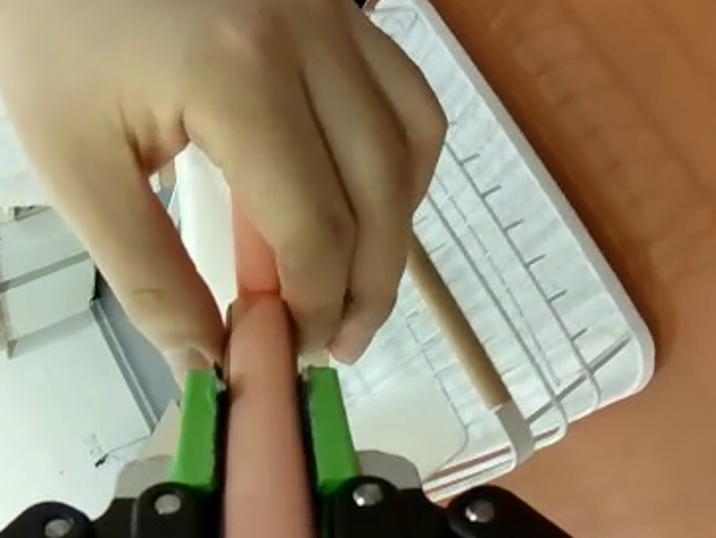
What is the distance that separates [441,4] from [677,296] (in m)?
0.247

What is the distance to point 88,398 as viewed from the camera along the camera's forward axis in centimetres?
460.3

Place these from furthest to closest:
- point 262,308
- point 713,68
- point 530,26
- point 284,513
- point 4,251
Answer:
1. point 4,251
2. point 530,26
3. point 713,68
4. point 262,308
5. point 284,513

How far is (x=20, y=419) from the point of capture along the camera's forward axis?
14.069 feet

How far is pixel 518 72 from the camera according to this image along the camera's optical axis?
439mm

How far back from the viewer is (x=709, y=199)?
36.2cm

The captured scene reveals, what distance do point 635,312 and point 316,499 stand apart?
35.5 cm

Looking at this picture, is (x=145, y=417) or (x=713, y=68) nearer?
(x=713, y=68)

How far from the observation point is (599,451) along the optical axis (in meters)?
0.494

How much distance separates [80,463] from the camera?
439.3cm

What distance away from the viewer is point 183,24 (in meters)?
0.164

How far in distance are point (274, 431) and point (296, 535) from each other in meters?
0.023

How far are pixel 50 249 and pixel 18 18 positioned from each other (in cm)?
430.6

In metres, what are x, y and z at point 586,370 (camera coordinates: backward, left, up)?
(-0.396, -0.132, -0.058)

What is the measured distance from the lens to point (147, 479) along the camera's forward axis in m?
0.110

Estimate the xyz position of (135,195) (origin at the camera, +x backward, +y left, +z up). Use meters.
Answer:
(-0.174, 0.056, 0.018)

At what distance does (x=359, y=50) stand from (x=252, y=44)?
3.6 cm

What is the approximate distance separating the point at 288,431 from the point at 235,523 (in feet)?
0.076

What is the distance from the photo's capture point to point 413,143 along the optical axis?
0.645 feet

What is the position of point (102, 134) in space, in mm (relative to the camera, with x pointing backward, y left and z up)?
(-172, 65, 34)

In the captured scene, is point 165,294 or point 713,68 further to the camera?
point 713,68

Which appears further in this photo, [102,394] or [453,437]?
[102,394]

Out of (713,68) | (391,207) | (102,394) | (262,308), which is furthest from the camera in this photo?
(102,394)
